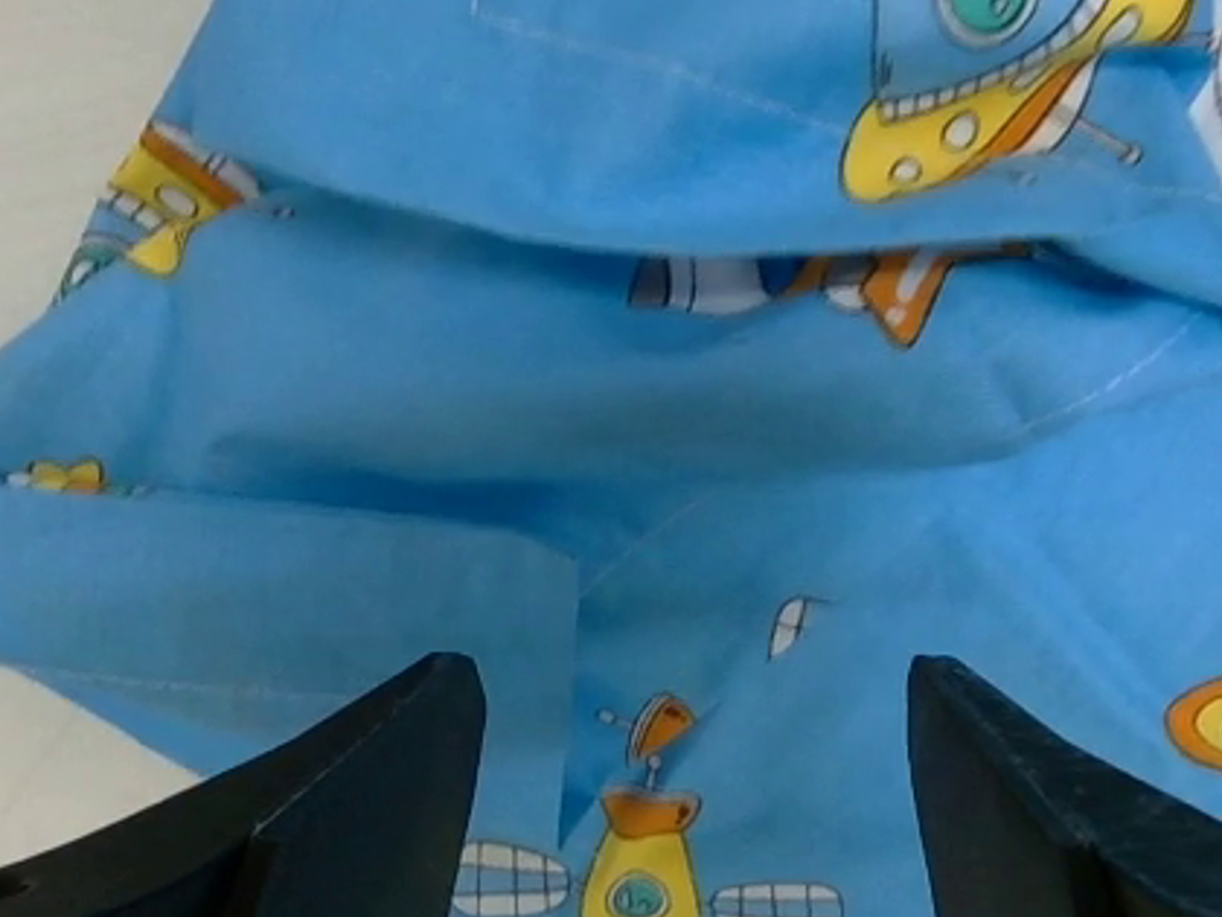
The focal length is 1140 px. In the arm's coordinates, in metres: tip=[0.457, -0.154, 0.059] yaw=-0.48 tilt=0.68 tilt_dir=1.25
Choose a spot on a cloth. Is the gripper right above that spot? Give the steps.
Cloth: at (679, 280)
Spot straight below the gripper: (717, 613)
Error right in the picture ~ -0.001 m
Error up in the picture ~ 0.050 m
Picture right, in the arm's axes = (cos(yaw), sin(yaw)) = (cos(-0.48), sin(-0.48)) = (0.887, -0.462)
Picture up, in the arm's axes = (-sin(yaw), cos(yaw)) = (0.462, 0.887)
Move = error right * picture right + error up * picture up = -0.001 * (0.887, -0.462) + 0.050 * (0.462, 0.887) = (0.022, 0.045) m
New position = tip + move = (0.457, -0.154) + (0.022, 0.045) = (0.479, -0.109) m
Distance to move = sqrt(0.022**2 + 0.045**2) = 0.050 m
Lined up (within 0.02 m)? 0.050 >= 0.02, so no
